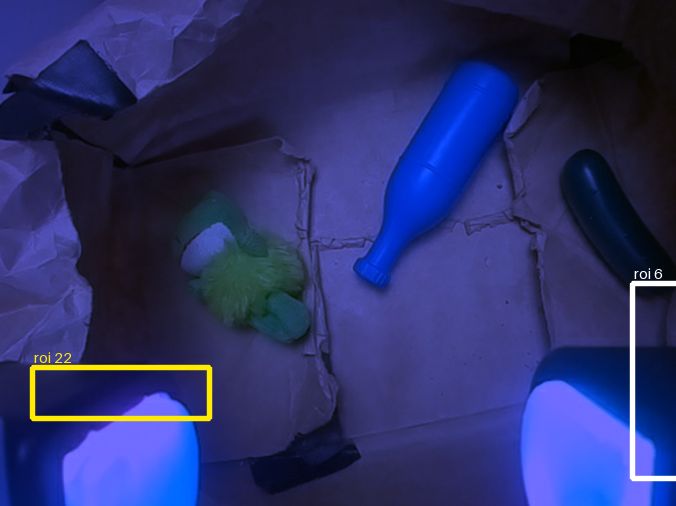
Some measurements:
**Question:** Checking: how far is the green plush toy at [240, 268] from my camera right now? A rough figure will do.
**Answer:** 7 inches.

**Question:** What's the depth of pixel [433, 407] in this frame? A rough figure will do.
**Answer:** 8 inches.

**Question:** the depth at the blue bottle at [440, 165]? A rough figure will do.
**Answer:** 8 inches.

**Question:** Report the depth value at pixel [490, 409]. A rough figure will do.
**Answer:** 8 inches.

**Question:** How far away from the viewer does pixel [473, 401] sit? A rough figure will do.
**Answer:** 8 inches.

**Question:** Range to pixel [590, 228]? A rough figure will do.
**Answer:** 8 inches.

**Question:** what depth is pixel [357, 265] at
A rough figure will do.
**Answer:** 8 inches.

